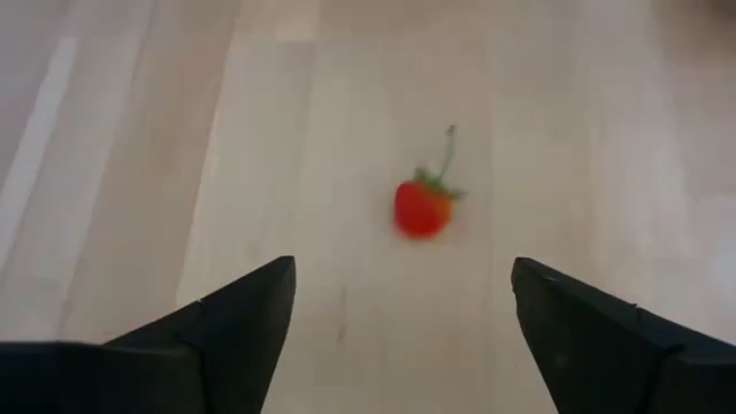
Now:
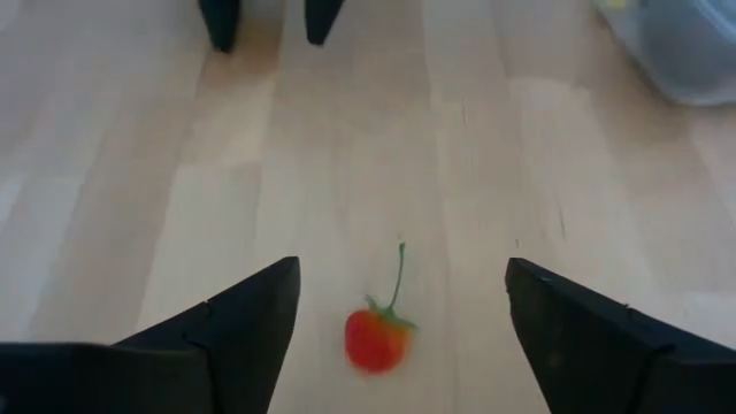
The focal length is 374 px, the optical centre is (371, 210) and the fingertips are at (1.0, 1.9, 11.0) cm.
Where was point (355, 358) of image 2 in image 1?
[401, 223]
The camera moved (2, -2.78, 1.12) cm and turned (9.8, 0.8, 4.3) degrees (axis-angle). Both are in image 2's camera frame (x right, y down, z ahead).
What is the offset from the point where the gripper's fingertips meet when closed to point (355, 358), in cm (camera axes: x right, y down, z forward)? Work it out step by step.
In image 1: (401, 223)
Lens distortion: small
Without the rotation = (401, 223) rotated by (-9.8, -0.8, -4.3) degrees = (400, 286)
Disparity in y = 286 - 358 = -72 px
Pixels from centre = 286 - 210 = 76 px
Depth = (focal length * move down - pixels from centre * move ahead) / disparity = (374 * (-2.78) - 76 * 1.12) / (-72) = (-1039.72 - 85.12) / (-72) = -1124.84 / (-72) = 15.6 cm
Right of the camera = (x - centre x) * depth / focal length = (355 - 371) * 15.6 / 374 = -0.7 cm
Down from the camera = (y - centre y) * depth / focal length = (358 - 210) * 15.6 / 374 = 6.2 cm
From the fingertips = (right, down, depth) - fingertips = (-0.7, 6.2, 15.6) - (1.0, 1.9, 11.0) = (-1.7, 4.3, 4.6) cm
Would the fingertips close on that exact spot? no
